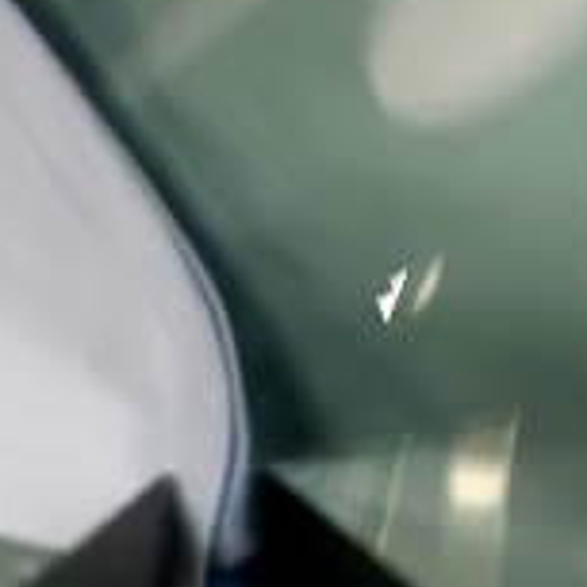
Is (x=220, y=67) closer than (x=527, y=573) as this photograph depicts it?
Yes

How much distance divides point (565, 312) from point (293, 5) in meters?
0.058

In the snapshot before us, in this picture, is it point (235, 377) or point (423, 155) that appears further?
point (235, 377)

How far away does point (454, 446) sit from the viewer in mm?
158

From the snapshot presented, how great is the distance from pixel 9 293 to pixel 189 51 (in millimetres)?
81

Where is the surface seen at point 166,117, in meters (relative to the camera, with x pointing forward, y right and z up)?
(0.132, -0.019, 0.026)

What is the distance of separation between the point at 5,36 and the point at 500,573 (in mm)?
138

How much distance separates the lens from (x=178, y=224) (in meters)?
0.146

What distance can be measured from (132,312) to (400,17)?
0.276ft

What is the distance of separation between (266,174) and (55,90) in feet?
0.116

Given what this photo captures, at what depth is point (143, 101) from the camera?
13.1cm

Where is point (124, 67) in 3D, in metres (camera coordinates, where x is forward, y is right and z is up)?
(0.128, -0.025, 0.033)

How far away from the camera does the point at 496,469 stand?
157 mm

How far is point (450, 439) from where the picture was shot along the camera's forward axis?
0.517ft

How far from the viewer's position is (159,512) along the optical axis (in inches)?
6.47

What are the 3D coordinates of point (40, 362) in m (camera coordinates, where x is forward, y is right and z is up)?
(0.199, -0.059, -0.016)

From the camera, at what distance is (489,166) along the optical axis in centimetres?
11.9

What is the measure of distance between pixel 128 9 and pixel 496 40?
0.171 ft

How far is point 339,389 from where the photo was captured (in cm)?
17.0

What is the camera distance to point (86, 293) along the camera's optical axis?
0.563 feet
